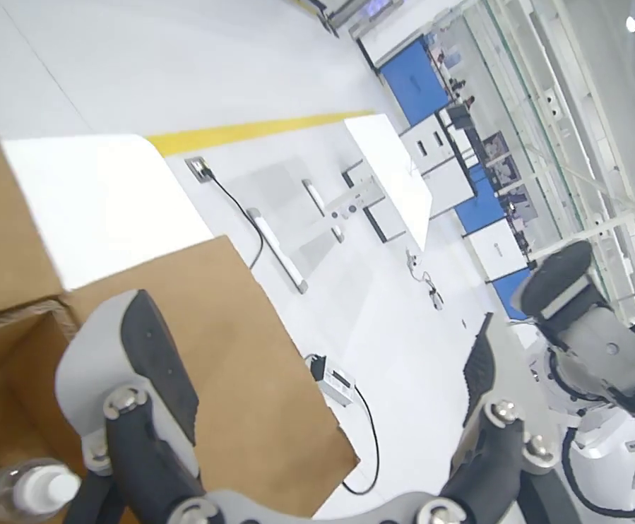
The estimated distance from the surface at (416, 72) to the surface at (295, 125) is 4.19 m.
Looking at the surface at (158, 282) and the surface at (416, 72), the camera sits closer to the surface at (158, 282).
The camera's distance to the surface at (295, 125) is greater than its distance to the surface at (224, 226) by 1.09 m.
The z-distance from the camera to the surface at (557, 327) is 0.23 m.
